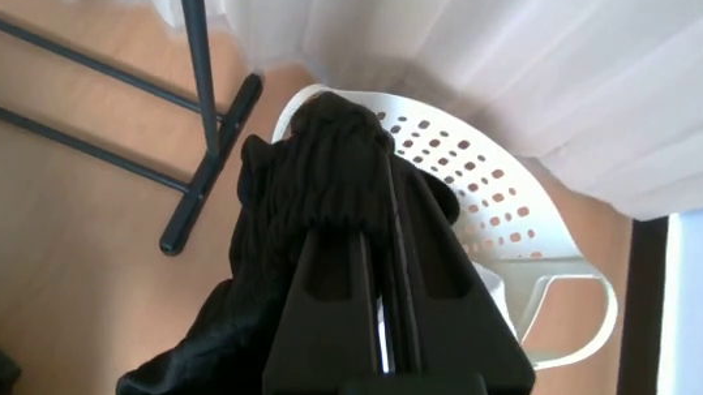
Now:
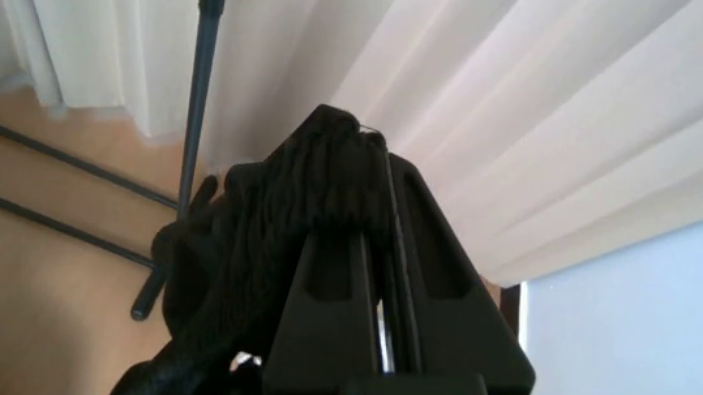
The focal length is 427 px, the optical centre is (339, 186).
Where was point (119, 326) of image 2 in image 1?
[147, 262]
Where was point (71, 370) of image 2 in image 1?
[93, 314]
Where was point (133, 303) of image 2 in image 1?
[162, 234]
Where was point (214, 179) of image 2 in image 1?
[257, 79]
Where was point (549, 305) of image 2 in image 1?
out of view
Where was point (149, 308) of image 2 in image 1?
[182, 241]
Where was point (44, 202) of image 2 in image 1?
[51, 111]
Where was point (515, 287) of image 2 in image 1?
[661, 219]
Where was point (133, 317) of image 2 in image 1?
[163, 252]
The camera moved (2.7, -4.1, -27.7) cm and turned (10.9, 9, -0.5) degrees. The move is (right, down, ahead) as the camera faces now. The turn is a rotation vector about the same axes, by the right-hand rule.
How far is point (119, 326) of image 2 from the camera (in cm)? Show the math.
Same point in image 1: (147, 262)
Lens distortion: small
Corrected for the turn = (147, 262) rotated by (-10.9, -9, 0.5) degrees = (44, 359)
Parallax in x = 44 - 119 = -75 px
Pixels from centre = 44 - 339 = -295 px
Depth = (focal length * move right - pixels from centre * move ahead) / parallax = (427 * 2.7 - (-295) * (-27.7)) / (-75) = (1152.9 - 8171.5) / (-75) = -7018.6 / (-75) = 93.6 cm
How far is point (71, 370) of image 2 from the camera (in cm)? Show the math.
Same point in image 1: (93, 314)
Lens distortion: small
Corrected for the turn = (93, 314) rotated by (-10.9, -9, 0.5) degrees = (-36, 429)
Parallax in x = -36 - 71 = -107 px
Pixels from centre = -36 - 339 = -375 px
Depth = (focal length * move right - pixels from centre * move ahead) / parallax = (427 * 2.7 - (-375) * (-27.7)) / (-107) = (1152.9 - 10387.5) / (-107) = -9234.6 / (-107) = 86.3 cm
